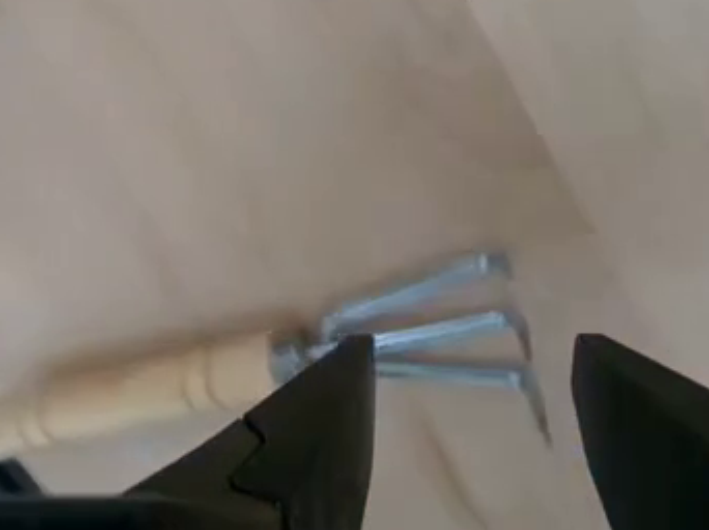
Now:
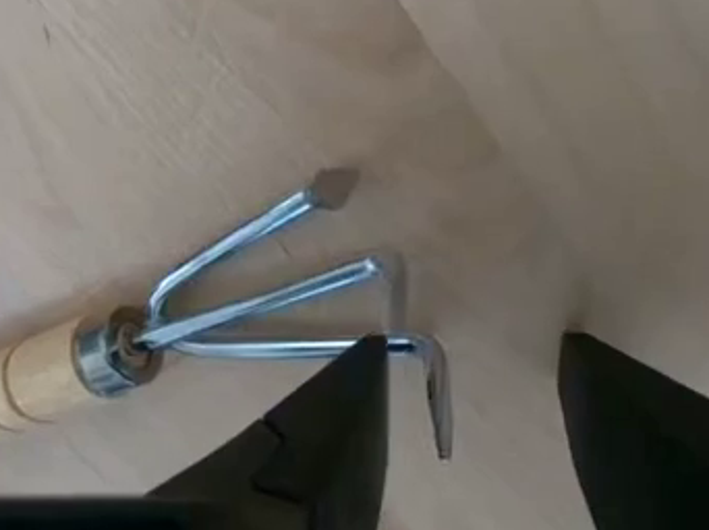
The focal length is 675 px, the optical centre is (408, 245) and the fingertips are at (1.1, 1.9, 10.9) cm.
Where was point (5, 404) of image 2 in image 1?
[202, 391]
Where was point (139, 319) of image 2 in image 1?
[310, 336]
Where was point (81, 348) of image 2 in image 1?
[274, 354]
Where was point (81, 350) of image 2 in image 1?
[274, 355]
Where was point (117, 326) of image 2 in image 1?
[299, 340]
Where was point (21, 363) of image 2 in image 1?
[221, 362]
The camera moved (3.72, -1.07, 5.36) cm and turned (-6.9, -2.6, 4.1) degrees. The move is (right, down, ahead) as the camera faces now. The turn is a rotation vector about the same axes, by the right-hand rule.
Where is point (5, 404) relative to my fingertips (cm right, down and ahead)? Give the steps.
In image 1: (202, 391)
Lens distortion: small
Corrected for the turn = (202, 391) rotated by (6.9, 2.6, -4.1) degrees = (246, 319)
Disparity in x = 246 - 5 = 241 px
Pixels from centre = 246 - 408 = -162 px
Depth = (focal length * move right - pixels from centre * move ahead) / disparity = (675 * 3.72 - (-162) * 5.36) / 241 = (2511 - (-868.32)) / 241 = 3379.32 / 241 = 14.0 cm
Right of the camera = (x - centre x) * depth / focal length = (5 - 408) * 14.0 / 675 = -8.4 cm
Down from the camera = (y - centre y) * depth / focal length = (404 - 245) * 14.0 / 675 = 3.3 cm
Offset = (right, down, depth) - fingertips = (-8.4, 3.3, 14.0) - (1.1, 1.9, 10.9) = (-9.5, 1.4, 3.1) cm
Between the fingers? no
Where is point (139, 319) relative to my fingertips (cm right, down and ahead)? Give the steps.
In image 1: (310, 336)
Lens distortion: small
Corrected for the turn = (310, 336) rotated by (6.9, 2.6, -4.1) degrees = (346, 260)
Disparity in x = 346 - 139 = 207 px
Pixels from centre = 346 - 408 = -62 px
Depth = (focal length * move right - pixels from centre * move ahead) / disparity = (675 * 3.72 - (-62) * 5.36) / 207 = (2511 - (-332.32)) / 207 = 2843.32 / 207 = 13.7 cm
Right of the camera = (x - centre x) * depth / focal length = (139 - 408) * 13.7 / 675 = -5.5 cm
Down from the camera = (y - centre y) * depth / focal length = (319 - 245) * 13.7 / 675 = 1.5 cm
Offset = (right, down, depth) - fingertips = (-5.5, 1.5, 13.7) - (1.1, 1.9, 10.9) = (-6.6, -0.4, 2.8) cm
Between the fingers? no
